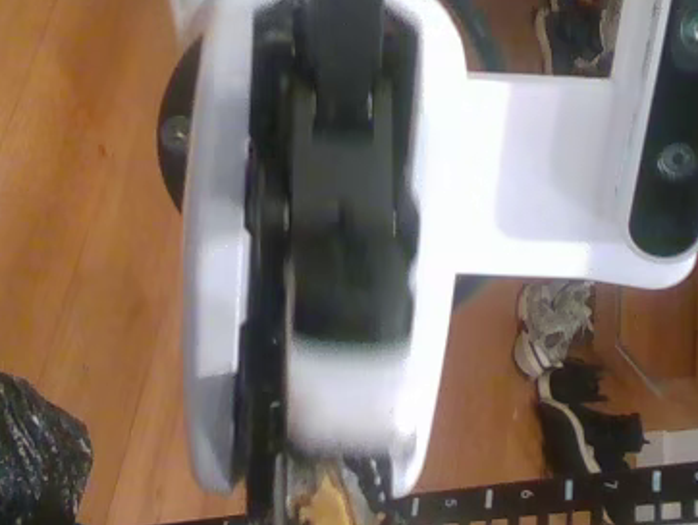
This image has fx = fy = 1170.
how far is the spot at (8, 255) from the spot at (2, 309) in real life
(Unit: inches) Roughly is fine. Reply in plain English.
From the spot at (2, 309) to the spot at (8, 255) it is 3 inches.
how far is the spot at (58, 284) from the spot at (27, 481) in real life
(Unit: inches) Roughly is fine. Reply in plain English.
From the spot at (27, 481) to the spot at (58, 284) it is 43 inches.
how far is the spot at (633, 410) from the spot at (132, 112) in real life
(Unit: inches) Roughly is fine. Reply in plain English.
From the spot at (132, 112) to the spot at (633, 410) it is 88 inches.
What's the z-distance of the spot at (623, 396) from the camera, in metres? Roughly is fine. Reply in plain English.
The camera sees the spot at (623, 396) at a depth of 3.60 metres.
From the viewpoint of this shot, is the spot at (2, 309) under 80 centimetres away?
No.
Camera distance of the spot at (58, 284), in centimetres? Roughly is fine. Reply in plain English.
From the lens, the spot at (58, 284) is about 169 centimetres away.
